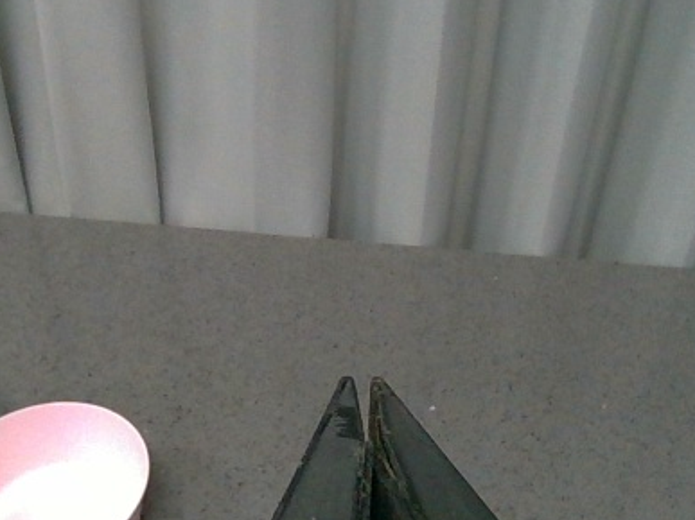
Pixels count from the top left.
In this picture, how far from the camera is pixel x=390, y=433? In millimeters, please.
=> 88 millimeters or so.
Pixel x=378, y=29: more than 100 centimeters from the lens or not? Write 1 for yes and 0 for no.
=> 0
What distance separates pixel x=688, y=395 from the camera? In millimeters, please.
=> It's 549 millimeters away.
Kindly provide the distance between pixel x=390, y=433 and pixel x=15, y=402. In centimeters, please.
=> 48.5 centimeters
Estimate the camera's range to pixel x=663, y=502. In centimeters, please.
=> The camera is 46.1 centimeters from pixel x=663, y=502.
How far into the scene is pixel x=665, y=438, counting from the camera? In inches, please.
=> Roughly 20.0 inches.
